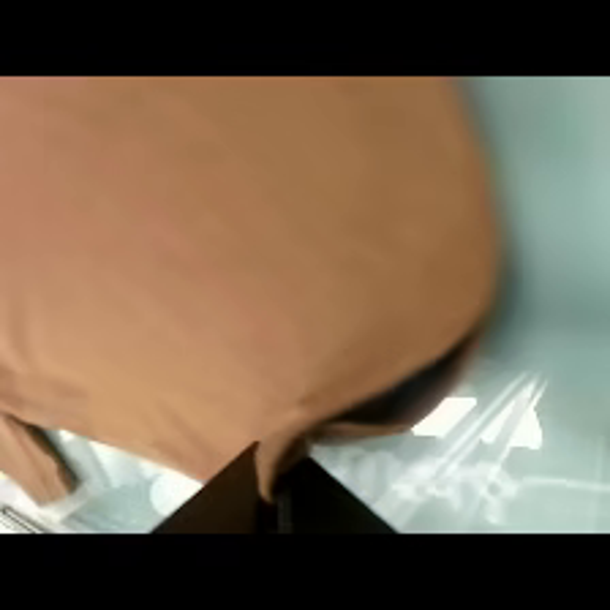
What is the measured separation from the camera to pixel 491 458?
174mm

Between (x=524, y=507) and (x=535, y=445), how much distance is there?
24mm

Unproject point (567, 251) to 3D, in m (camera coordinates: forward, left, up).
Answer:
(0.130, -0.063, 0.018)

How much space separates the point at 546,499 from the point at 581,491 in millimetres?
11

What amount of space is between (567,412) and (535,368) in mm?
13

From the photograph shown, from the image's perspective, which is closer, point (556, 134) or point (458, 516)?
point (556, 134)

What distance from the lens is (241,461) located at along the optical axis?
17.4 centimetres

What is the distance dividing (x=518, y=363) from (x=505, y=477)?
39mm

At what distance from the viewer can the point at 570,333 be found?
0.457 ft

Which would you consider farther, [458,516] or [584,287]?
[458,516]

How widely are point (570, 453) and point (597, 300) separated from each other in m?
0.044

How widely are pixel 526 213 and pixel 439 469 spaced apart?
0.088 metres

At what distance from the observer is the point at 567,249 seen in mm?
130

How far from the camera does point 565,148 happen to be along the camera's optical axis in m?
0.120

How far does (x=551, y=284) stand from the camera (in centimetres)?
13.7

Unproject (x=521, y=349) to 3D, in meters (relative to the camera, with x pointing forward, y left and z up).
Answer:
(0.151, -0.062, -0.003)

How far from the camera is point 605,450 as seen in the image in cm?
14.8

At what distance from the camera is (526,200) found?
131 mm

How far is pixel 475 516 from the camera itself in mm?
189

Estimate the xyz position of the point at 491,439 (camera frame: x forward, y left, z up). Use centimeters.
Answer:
(17.1, -6.2, -2.8)

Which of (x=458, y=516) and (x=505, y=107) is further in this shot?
(x=458, y=516)
